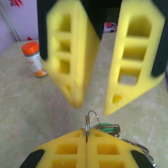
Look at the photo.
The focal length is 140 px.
**Question:** how far away is the surface at (156, 69) from the surface at (126, 36)
Answer in cm. Number only.
**Answer:** 2.1

**Question:** Please tell me the depth of the surface at (149, 43) as seen from the camera. Answer in cm. Number only.
**Answer:** 6.2

**Question:** Is it the surface at (5, 123) or the surface at (126, 36) that's closer to the camera?
**Answer:** surface at (126, 36)

**Question:** How far away from the viewer does the surface at (156, 69) sit (cm)? Number only.
**Answer:** 6.5

**Question:** Please tell me the depth of the surface at (60, 35) as seen from the camera. Answer in cm. Number only.
**Answer:** 7.7

**Question:** distance from camera to the surface at (75, 9) (cm)? Number only.
**Answer:** 7.0

**Question:** For this image, determine the depth of the surface at (137, 46). Answer in cm. Number only.
**Answer:** 6.5

